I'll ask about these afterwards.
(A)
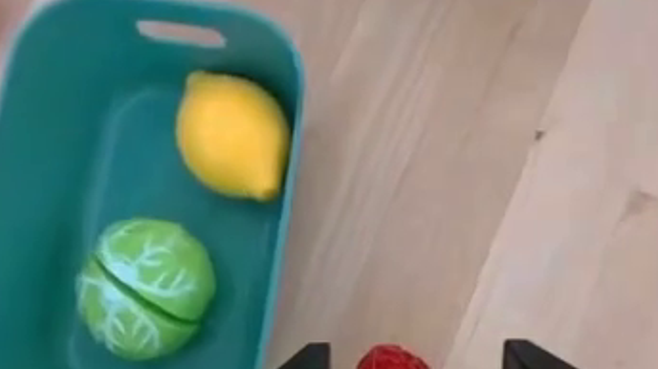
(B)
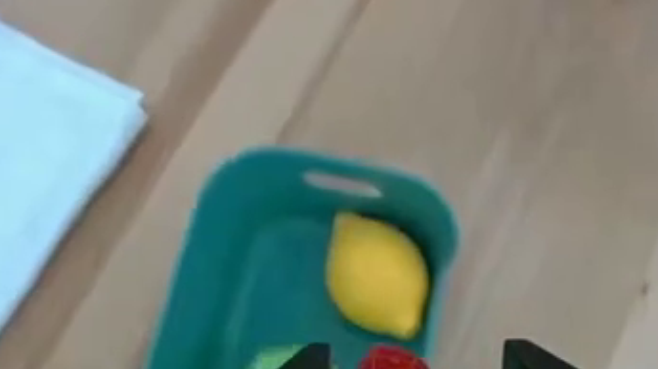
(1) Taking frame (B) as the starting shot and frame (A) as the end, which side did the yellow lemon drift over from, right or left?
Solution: Right.
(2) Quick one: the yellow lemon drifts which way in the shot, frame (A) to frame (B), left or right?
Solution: Right.
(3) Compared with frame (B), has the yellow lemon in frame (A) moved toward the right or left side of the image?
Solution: Left.
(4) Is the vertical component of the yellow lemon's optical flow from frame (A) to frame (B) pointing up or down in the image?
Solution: Down.
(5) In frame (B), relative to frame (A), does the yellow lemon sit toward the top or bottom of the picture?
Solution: Bottom.
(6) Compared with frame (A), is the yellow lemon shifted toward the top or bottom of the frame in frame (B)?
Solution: Bottom.
